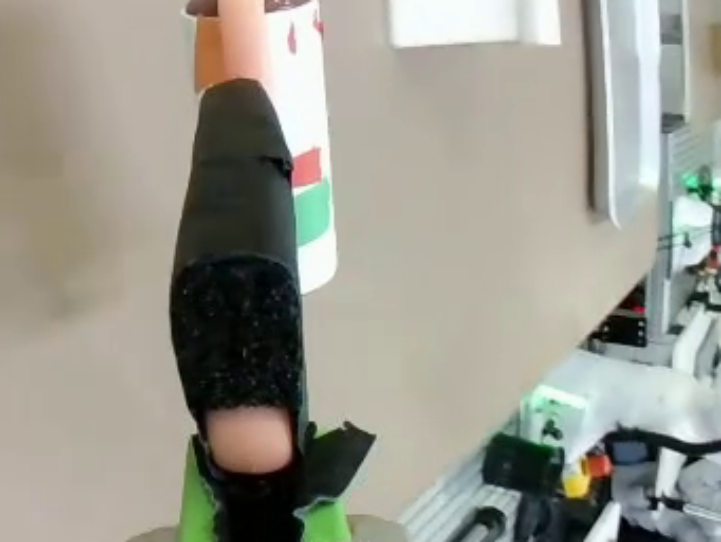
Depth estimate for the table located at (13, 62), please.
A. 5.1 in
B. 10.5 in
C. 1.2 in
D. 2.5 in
B
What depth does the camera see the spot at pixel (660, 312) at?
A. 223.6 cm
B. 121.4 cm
A
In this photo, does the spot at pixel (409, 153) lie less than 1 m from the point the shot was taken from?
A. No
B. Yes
B
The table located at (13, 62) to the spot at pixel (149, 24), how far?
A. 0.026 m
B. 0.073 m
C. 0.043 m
B
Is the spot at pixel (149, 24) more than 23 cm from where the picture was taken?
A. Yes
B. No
A
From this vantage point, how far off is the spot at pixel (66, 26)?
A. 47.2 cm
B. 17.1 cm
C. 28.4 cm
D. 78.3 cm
C
